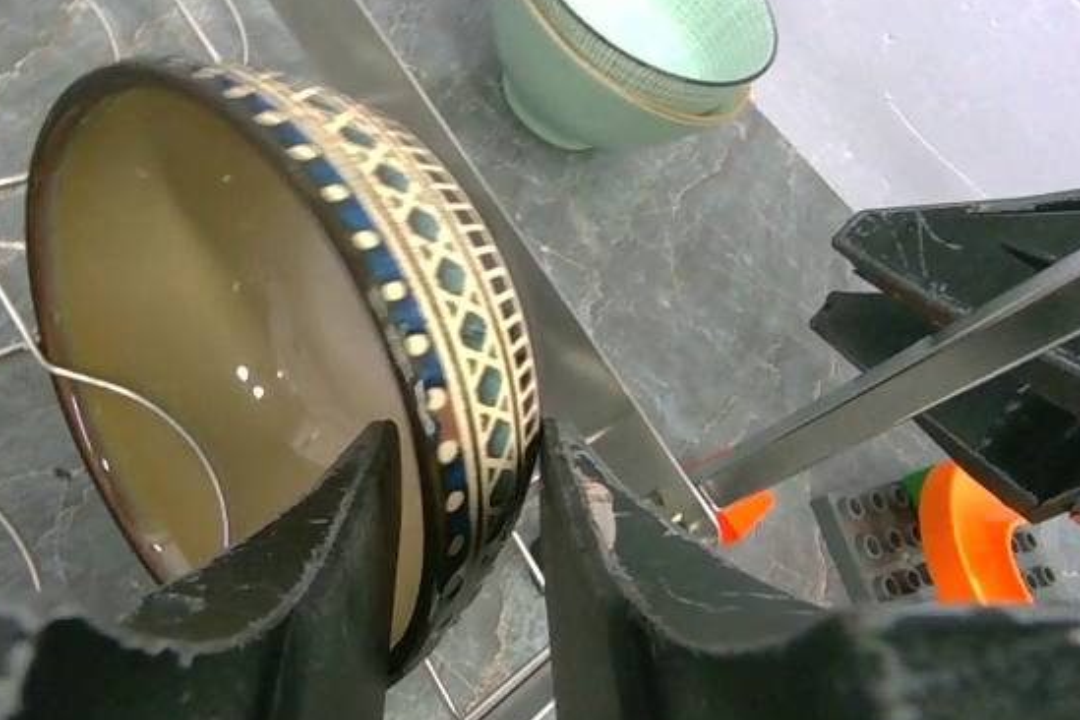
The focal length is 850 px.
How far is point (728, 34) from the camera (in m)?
0.36
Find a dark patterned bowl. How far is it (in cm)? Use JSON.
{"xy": [272, 282], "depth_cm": 16.7}
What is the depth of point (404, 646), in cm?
12.5
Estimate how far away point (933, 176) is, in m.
0.48
